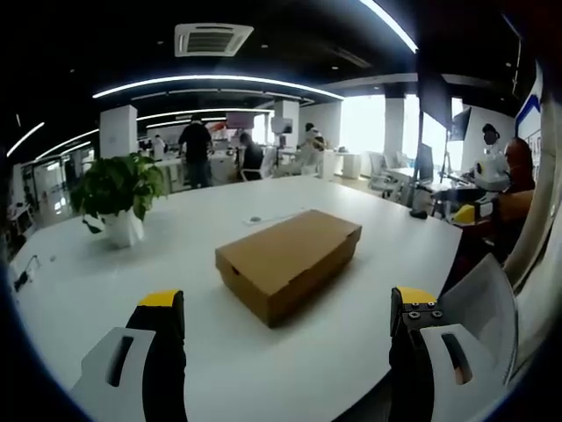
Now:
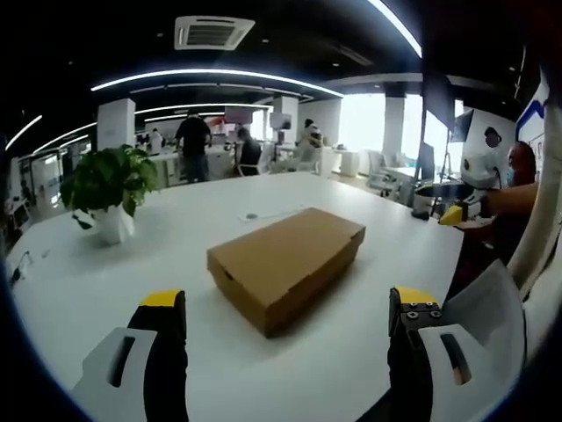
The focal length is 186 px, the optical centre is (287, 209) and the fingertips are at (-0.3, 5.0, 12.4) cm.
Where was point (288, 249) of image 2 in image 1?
[289, 247]
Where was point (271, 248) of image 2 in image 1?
[273, 246]
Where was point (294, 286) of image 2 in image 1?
[294, 278]
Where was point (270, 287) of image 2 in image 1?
[272, 279]
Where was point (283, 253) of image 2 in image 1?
[284, 251]
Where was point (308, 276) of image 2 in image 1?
[306, 270]
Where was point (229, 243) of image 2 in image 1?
[235, 242]
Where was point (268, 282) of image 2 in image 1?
[271, 275]
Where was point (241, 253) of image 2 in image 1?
[247, 251]
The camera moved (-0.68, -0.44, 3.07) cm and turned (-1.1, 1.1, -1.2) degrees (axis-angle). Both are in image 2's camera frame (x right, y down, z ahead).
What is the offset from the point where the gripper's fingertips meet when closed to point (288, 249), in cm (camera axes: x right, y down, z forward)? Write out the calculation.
In image 1: (289, 247)
Lens distortion: small
Corrected for the turn = (289, 247) rotated by (1.1, -1.1, 1.2) degrees = (285, 243)
Parallax in y = 243 - 249 = -6 px, too small to triangulate
Depth: about 30.8 cm
Right of the camera = (x - centre x) * depth / focal length = (288 - 287) * 30.8 / 186 = 0.2 cm
Down from the camera = (y - centre y) * depth / focal length = (249 - 209) * 30.8 / 186 = 6.6 cm
Offset = (right, down, depth) - fingertips = (0.2, 6.6, 30.8) - (-0.3, 5.0, 12.4) = (0.5, 1.6, 18.4) cm
Would the fingertips close on that exact spot? no
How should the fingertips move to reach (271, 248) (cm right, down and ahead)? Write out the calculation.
In image 1: (273, 246)
Lens distortion: small
Corrected for the turn = (273, 246) rotated by (1.1, -1.1, 1.2) degrees = (269, 242)
Parallax in y = 242 - 248 = -6 px, too small to triangulate
Depth: about 31.0 cm
Right of the camera = (x - centre x) * depth / focal length = (271 - 287) * 31.0 / 186 = -2.7 cm
Down from the camera = (y - centre y) * depth / focal length = (248 - 209) * 31.0 / 186 = 6.5 cm
Offset = (right, down, depth) - fingertips = (-2.7, 6.5, 31.0) - (-0.3, 5.0, 12.4) = (-2.4, 1.5, 18.6) cm
Would the fingertips close on that exact spot? no
